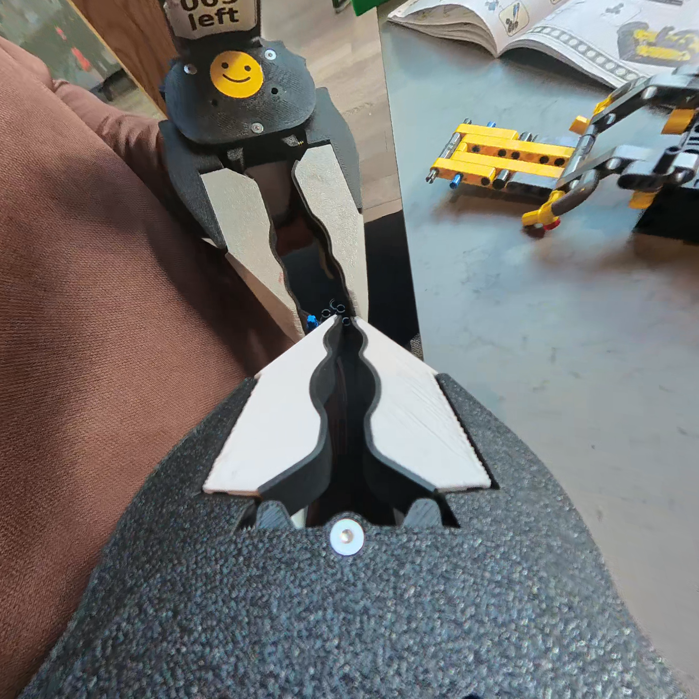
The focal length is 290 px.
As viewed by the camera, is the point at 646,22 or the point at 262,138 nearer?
the point at 262,138

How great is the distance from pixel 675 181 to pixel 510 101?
14.9cm

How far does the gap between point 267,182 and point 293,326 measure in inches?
3.62

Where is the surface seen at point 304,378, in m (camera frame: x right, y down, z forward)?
(-0.015, 0.009, 0.094)

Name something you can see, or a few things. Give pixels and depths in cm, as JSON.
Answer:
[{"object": "grey table", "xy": [529, 378], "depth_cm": 13.7}, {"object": "yellow beam assembly", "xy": [501, 163], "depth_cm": 17.5}, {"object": "open instruction booklet", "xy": [529, 34], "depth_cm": 21.4}]

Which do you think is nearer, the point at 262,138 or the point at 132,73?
the point at 262,138

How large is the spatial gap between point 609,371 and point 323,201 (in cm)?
15.4

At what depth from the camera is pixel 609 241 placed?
0.492 feet

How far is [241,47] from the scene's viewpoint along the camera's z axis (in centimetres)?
14.8

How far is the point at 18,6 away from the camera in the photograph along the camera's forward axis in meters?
2.726

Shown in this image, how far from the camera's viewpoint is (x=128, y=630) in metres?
0.041

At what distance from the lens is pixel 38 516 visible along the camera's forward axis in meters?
0.105

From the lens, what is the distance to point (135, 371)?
140 millimetres

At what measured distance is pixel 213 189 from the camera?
0.471 ft

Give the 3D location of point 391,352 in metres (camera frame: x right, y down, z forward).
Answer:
(0.015, 0.001, 0.108)

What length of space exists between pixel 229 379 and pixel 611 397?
19.5cm

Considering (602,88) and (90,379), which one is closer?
(90,379)

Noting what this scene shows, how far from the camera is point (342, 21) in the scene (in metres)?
2.168
